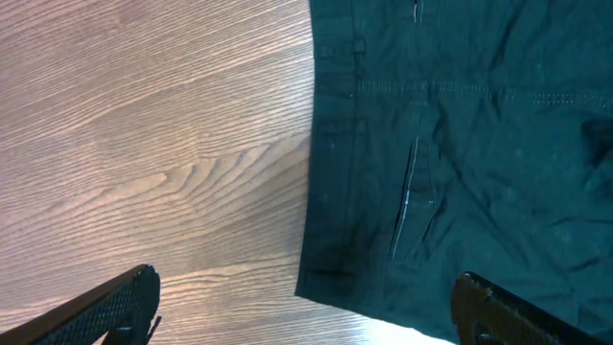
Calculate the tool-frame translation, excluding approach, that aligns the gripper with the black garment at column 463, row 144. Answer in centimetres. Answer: 15.3 centimetres right / 3.6 centimetres down
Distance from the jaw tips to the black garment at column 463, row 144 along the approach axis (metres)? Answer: Roughly 0.216 metres
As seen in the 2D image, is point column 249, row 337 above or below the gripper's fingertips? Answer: Below
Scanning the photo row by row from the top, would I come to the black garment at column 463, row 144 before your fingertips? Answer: Yes
